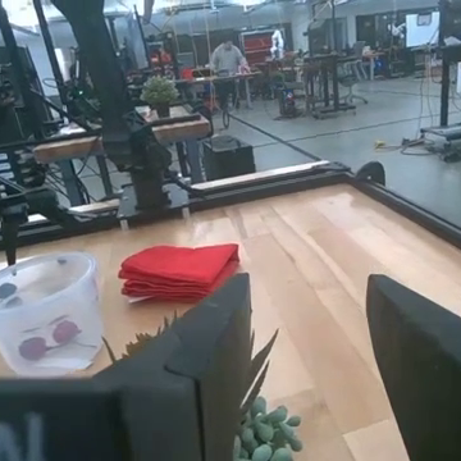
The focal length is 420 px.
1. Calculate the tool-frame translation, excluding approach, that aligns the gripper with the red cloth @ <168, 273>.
It's 135 mm left and 161 mm down in the gripper's frame.
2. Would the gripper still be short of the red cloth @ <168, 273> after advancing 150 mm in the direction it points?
yes
